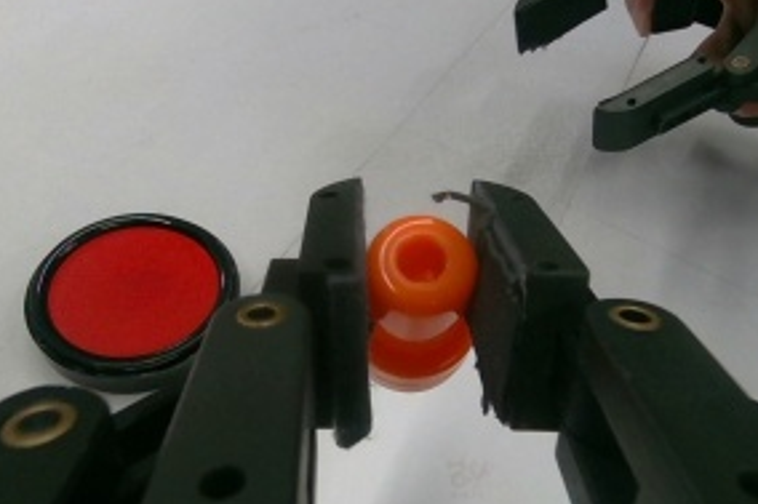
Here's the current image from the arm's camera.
If someone dragged the red disc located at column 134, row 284 to the small spool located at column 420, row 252, would that drag bring the object closer to the camera or farther from it?
a) farther b) closer
b) closer

Does the red disc measure under 4 cm across?
a) No b) Yes
a) No

To bring the red disc to the small spool, is the motion to the right or to the left in the image?
a) left b) right
b) right

